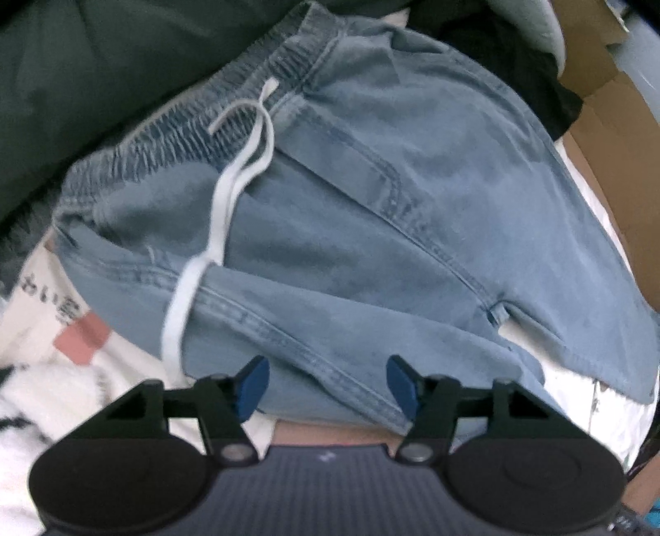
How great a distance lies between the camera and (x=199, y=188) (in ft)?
0.64

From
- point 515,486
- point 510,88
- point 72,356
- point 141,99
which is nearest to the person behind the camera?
point 515,486

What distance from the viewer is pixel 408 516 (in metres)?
0.04

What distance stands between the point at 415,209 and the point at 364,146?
66mm

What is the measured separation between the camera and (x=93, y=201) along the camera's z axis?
0.17 meters

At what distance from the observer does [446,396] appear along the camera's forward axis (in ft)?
0.26

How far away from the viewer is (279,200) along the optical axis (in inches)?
8.72

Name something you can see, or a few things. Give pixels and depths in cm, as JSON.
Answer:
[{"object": "elastic waistband", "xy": [198, 123], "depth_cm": 21.0}]

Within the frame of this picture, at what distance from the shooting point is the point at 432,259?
23.2cm

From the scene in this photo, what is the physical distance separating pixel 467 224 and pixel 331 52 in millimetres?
204

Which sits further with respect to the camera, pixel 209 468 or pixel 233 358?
pixel 233 358

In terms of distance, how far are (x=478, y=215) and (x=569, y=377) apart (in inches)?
8.79

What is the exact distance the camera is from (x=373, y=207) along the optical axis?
23.1cm

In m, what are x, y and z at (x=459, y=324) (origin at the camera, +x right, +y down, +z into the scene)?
(0.109, 0.039, 0.228)

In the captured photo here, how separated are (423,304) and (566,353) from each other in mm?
201

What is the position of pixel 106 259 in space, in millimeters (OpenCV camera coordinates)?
(-154, -12, 171)

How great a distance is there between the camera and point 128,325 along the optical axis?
0.18 metres

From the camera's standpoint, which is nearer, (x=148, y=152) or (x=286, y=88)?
(x=148, y=152)
